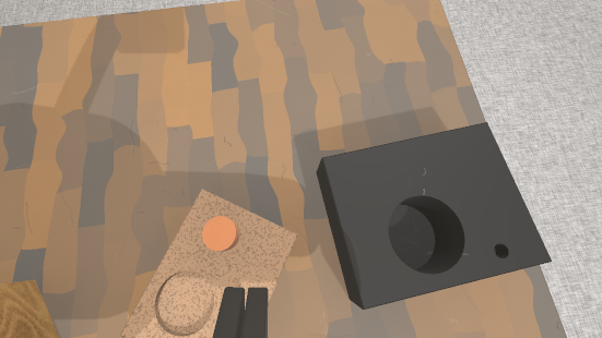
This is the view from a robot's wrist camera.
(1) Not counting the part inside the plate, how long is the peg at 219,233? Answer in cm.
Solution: 1
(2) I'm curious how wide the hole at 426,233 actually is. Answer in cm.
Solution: 3
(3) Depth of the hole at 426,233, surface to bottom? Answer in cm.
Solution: 3
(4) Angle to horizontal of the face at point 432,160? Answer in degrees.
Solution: 0
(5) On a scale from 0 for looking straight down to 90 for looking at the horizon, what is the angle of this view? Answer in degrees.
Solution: 15
